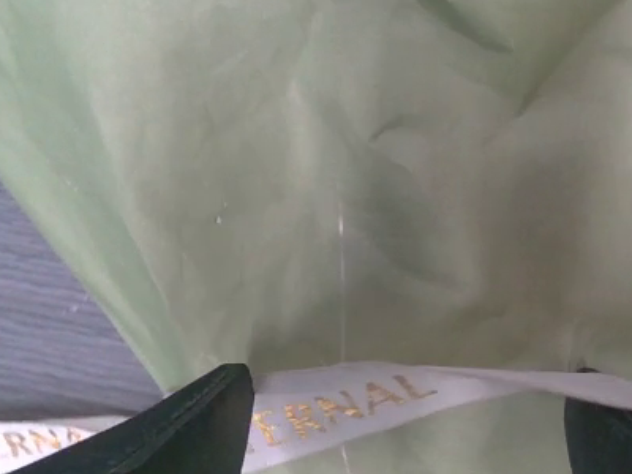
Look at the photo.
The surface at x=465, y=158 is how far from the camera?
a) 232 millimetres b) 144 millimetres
b
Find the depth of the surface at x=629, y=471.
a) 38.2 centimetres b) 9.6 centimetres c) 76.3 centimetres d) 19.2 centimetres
b
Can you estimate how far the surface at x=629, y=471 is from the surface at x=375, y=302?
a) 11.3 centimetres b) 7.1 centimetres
b
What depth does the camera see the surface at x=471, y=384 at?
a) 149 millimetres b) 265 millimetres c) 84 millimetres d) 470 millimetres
a
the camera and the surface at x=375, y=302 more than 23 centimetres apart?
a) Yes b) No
b
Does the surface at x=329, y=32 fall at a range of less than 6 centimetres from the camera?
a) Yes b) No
b
